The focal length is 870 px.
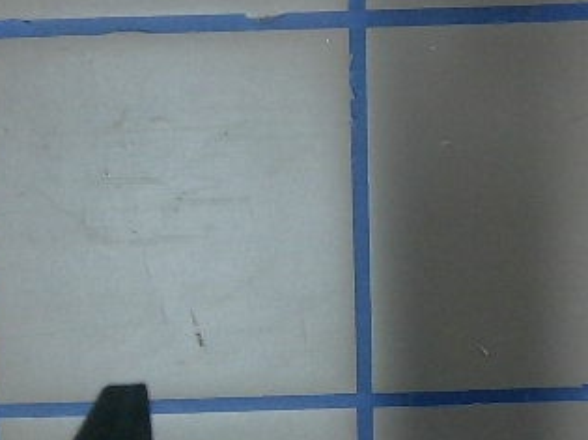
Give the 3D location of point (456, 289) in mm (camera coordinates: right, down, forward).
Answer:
(99, 43, 530)

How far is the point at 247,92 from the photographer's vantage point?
0.506m

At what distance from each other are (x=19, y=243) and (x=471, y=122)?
279 mm

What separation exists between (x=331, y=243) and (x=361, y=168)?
0.049m

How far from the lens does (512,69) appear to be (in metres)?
0.493

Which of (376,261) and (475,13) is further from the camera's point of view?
(376,261)

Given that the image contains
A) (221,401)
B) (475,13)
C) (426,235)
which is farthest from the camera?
(221,401)

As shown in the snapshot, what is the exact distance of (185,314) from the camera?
544 mm

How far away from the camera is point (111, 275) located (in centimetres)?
54.0

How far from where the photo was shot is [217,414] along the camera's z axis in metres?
0.561

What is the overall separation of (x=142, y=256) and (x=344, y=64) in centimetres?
16.8

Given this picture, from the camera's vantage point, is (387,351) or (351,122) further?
(387,351)

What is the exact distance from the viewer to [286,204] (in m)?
0.522

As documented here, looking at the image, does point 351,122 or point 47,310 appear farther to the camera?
point 47,310

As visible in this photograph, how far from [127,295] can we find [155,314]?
2.0cm

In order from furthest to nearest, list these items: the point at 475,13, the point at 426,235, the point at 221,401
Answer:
the point at 221,401 → the point at 426,235 → the point at 475,13

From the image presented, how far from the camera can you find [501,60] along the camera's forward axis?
1.615 feet

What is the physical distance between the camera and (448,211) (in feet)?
1.699

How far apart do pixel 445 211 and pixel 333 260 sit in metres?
0.074

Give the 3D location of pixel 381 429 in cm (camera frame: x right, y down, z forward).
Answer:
(5.6, 13.3, 55.8)

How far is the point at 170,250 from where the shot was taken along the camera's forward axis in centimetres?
53.4

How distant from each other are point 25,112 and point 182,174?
97 mm

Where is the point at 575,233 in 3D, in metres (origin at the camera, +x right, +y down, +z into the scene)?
(0.170, 0.009, 0.517)
